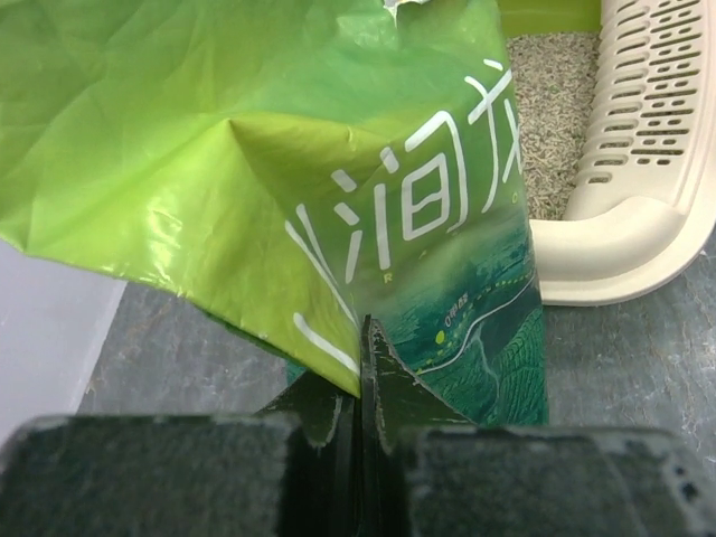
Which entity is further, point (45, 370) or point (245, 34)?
point (45, 370)

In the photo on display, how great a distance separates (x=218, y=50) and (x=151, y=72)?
1.7cm

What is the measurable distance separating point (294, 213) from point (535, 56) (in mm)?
379

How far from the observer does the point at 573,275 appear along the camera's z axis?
258 mm

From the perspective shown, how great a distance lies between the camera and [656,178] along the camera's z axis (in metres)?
0.25

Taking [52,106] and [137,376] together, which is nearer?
[52,106]

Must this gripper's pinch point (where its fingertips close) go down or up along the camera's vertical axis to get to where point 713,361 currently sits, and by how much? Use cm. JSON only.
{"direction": "down", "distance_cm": 3.8}

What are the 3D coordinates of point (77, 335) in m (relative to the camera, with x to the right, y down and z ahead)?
(-0.321, 0.076, 0.557)

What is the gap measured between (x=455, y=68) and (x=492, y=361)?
0.370ft

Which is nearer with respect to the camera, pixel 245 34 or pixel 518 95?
pixel 245 34

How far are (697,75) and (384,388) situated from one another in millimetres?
285

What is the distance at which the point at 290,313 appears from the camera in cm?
8.9

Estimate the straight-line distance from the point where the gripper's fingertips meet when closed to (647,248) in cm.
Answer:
17.7

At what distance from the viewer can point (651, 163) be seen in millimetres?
258

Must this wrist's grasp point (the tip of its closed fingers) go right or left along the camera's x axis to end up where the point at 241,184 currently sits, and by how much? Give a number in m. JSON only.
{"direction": "left", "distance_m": 0.022}

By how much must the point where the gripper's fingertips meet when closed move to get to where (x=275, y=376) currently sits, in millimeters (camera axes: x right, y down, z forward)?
(-74, 78, 285)

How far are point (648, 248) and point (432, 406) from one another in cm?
21.4

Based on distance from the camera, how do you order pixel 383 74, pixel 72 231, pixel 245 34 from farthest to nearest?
pixel 383 74 → pixel 245 34 → pixel 72 231

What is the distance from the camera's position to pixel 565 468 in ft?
0.10

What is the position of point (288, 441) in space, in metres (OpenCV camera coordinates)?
(-0.005, 0.013, 0.035)

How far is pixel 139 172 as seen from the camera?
85 mm

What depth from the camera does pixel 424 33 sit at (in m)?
0.14

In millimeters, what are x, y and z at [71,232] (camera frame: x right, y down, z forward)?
(-45, -6, 77)

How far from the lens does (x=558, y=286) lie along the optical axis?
0.26 m

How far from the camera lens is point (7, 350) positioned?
19.59 inches

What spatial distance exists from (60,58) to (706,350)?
34.8 centimetres

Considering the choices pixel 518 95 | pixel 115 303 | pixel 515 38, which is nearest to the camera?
pixel 518 95
